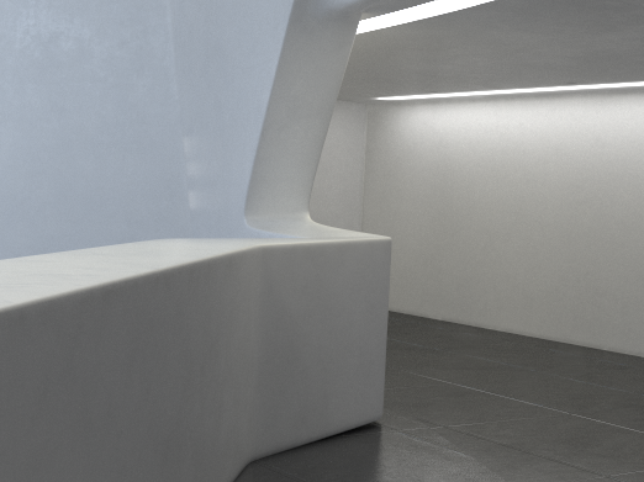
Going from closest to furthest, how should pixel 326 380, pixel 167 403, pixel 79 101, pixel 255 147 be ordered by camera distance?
pixel 167 403 < pixel 326 380 < pixel 255 147 < pixel 79 101

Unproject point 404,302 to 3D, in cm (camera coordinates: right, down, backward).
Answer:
(147, 111, -1999)

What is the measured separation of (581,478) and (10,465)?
5.96m

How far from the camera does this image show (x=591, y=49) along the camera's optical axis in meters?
12.3

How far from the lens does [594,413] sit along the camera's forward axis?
1144cm

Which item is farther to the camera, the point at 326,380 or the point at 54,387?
the point at 326,380

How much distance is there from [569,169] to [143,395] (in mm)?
12785

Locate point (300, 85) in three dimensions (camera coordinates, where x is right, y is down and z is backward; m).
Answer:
(-0.22, -1.58, -11.07)

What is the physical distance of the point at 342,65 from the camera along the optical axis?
1097cm

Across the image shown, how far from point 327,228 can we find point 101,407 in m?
6.81

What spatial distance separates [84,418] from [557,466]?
18.1ft

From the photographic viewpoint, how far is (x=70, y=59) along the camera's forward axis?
48.6 feet

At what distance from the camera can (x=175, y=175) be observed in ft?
46.1

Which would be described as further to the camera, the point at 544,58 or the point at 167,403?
the point at 544,58

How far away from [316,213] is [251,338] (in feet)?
39.8

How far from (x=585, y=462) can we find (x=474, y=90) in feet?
30.4

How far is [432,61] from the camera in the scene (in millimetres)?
14076

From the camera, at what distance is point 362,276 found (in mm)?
9786

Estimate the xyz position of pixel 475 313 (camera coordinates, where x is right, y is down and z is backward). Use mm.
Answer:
(2562, 1209, -18597)

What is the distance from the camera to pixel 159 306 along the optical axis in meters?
5.52

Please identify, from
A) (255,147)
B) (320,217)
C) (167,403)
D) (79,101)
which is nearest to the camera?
(167,403)

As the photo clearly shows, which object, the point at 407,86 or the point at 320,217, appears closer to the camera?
the point at 407,86

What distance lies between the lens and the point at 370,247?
9.88 m
